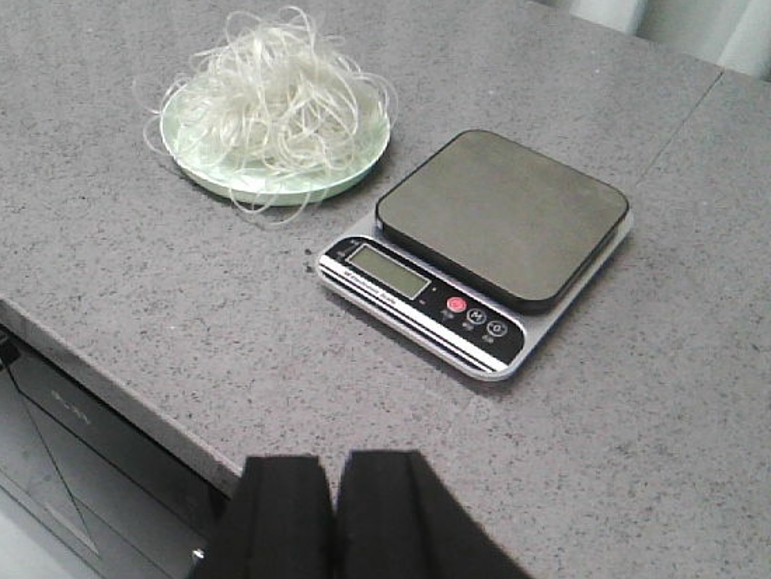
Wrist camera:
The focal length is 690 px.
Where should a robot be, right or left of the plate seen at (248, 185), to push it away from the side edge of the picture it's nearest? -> left
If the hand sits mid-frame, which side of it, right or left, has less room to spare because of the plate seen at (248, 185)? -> left
